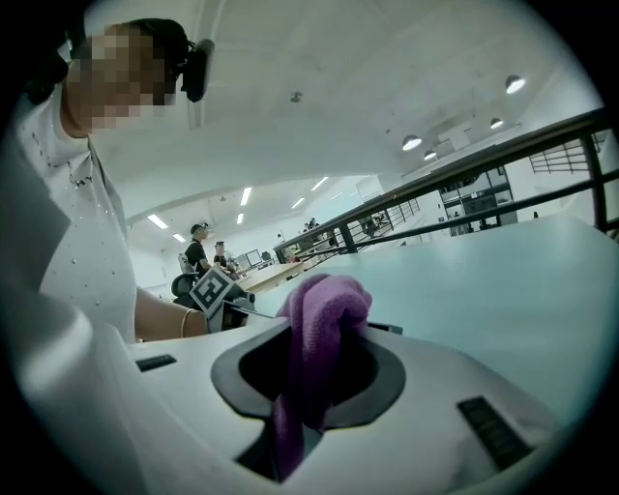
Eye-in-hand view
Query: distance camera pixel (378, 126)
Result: Looks like 3.08 metres.
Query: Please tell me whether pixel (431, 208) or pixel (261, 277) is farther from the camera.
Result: The farther one is pixel (431, 208).
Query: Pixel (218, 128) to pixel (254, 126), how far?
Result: Estimated: 0.67 metres.
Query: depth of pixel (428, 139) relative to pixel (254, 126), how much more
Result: Estimated 1.34 metres.
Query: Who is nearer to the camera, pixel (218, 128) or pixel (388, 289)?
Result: Pixel (388, 289).
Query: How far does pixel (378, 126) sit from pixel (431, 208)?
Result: About 4.07 metres, straight-line.
